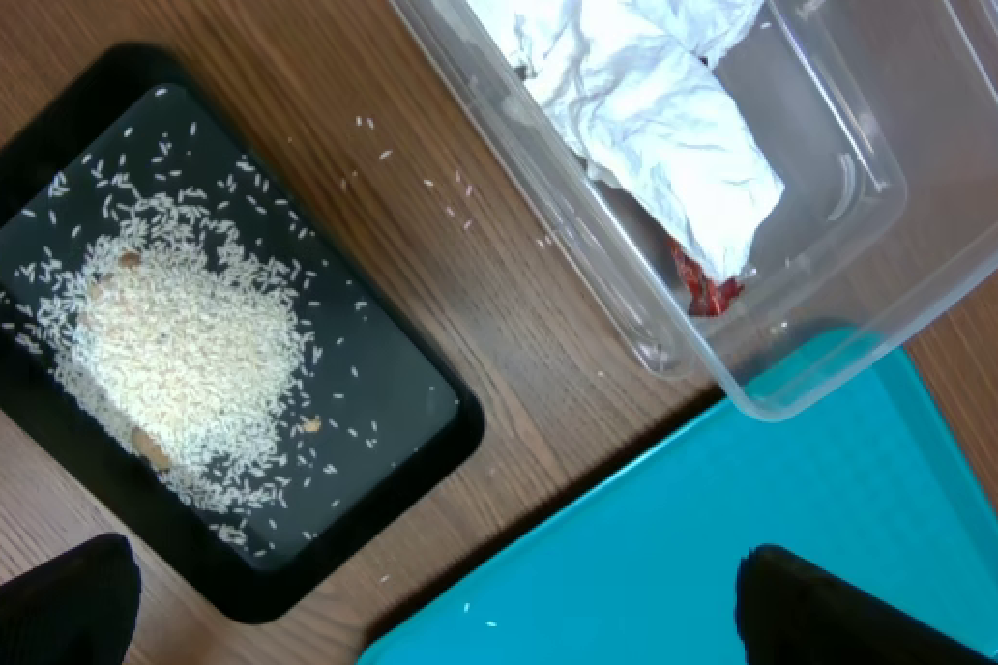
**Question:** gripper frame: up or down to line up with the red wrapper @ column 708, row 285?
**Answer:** down

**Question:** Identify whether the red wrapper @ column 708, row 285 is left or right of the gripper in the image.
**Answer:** right

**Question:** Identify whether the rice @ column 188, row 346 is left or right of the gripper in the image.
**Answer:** left

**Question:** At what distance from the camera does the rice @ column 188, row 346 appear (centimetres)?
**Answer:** 35.5

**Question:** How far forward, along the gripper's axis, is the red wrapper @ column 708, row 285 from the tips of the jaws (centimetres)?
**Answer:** 23.9

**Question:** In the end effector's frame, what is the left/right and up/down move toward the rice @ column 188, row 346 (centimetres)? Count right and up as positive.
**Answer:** (-14.4, -8.4)

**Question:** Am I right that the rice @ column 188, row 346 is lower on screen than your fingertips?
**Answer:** no

